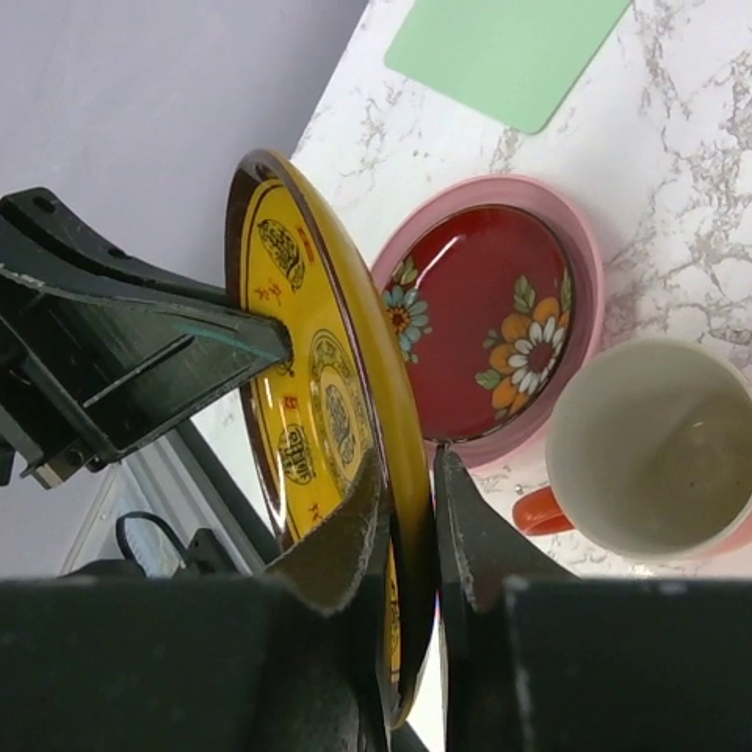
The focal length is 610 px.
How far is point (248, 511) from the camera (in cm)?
53.8
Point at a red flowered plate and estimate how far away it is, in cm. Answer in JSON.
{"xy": [484, 314], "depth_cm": 39.9}
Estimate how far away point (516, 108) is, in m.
0.439
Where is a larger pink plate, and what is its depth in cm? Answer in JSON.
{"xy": [594, 257], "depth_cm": 33.9}
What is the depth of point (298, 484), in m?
0.222
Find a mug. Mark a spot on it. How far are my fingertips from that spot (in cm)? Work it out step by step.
Where the fingertips would meet: pixel (418, 463), depth ≈ 14.9 cm
Mug: pixel (657, 448), depth ≈ 30.7 cm
Ahead = object depth - fingertip depth = 30.7 - 14.9 = 15.8 cm
Right of the fingertips ≈ 11.8 cm
Down from the fingertips ≈ 1.5 cm
Total distance = √(ahead² + right² + down²) = √(15.8² + 11.8² + 1.5²) = 19.8 cm
